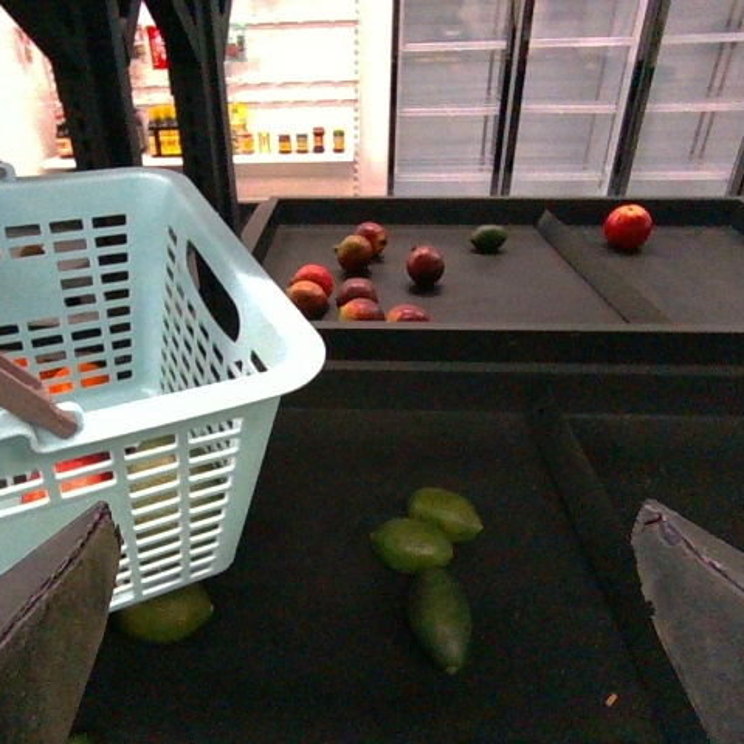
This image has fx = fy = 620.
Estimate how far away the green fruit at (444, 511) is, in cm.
65.4
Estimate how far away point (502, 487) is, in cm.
73.3
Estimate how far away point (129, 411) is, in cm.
25.2
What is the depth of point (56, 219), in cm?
45.9
